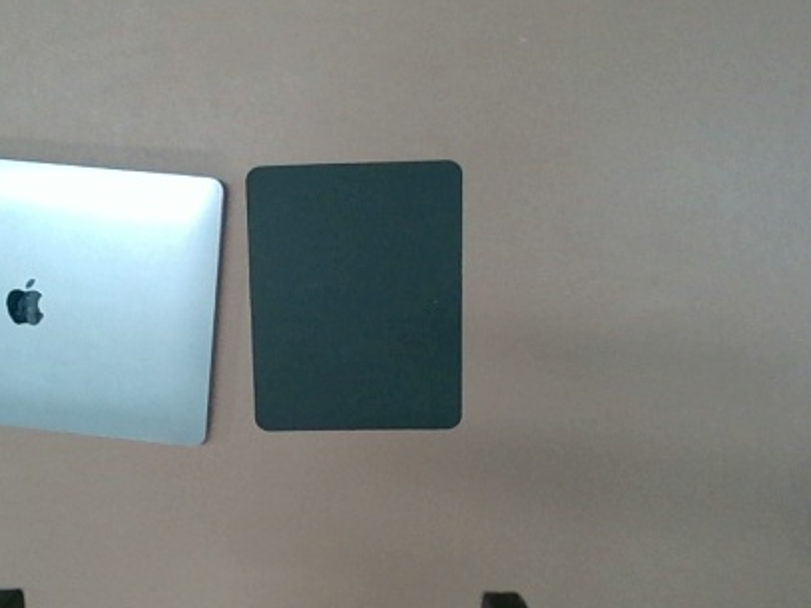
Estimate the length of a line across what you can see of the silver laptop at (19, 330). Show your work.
Actual size ≈ 20.8 cm
Opposite edges: (11, 425), (34, 165)
Size in pixels = √((34 - 11)² + (425 - 165)²) = 261 px
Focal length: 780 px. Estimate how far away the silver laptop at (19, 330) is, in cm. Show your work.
Depth = focal length · actual size / size in pixels = 780 · 20.8 / 261 = 62.2 cm
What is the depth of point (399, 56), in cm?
57.1
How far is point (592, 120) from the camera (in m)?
0.57
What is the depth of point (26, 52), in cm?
58.5
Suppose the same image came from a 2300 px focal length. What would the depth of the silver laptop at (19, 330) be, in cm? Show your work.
Depth = focal length · actual size / size in pixels = 2300 · 20.8 / 261 = 183.3 cm
